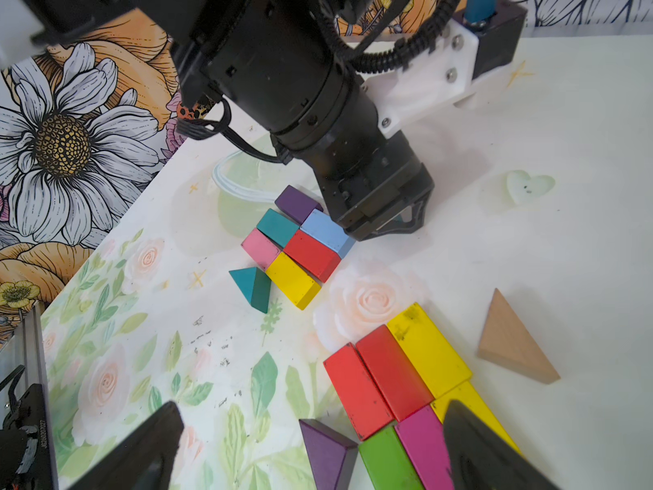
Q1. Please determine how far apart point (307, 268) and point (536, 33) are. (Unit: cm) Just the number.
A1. 34.1

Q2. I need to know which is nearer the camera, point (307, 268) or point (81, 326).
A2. point (307, 268)

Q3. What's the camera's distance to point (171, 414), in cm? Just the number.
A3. 8.3

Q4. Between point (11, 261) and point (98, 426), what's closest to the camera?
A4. point (98, 426)

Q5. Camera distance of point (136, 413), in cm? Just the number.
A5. 29.6

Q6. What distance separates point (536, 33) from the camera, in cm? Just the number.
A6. 31.8

